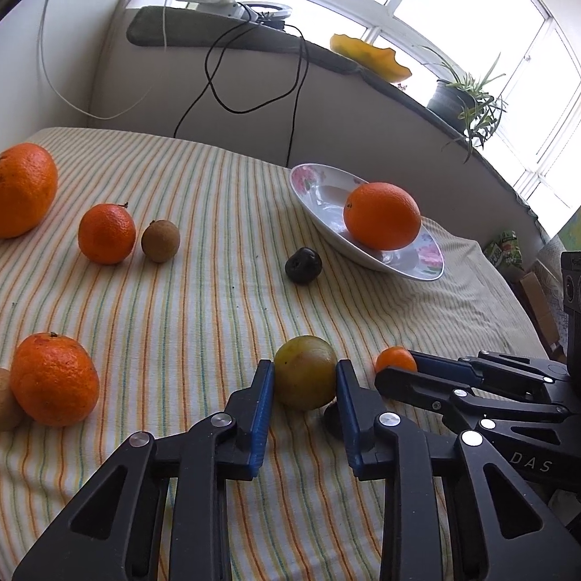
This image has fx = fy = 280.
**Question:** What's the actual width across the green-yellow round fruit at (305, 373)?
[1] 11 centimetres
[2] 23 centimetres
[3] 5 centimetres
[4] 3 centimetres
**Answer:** 4

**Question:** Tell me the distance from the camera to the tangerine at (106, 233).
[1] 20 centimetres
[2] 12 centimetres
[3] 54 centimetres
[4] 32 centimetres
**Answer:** 2

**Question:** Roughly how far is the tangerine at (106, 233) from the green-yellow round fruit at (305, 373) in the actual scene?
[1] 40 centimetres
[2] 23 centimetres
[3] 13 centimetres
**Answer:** 3

